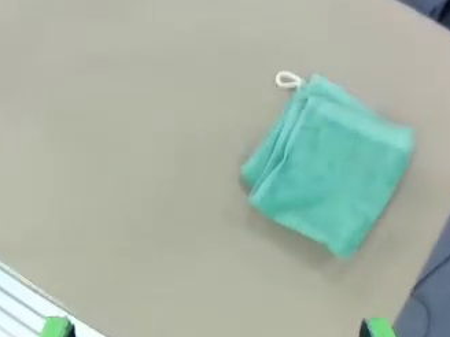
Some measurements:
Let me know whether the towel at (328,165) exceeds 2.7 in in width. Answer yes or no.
yes
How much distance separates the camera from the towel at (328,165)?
60.7 cm
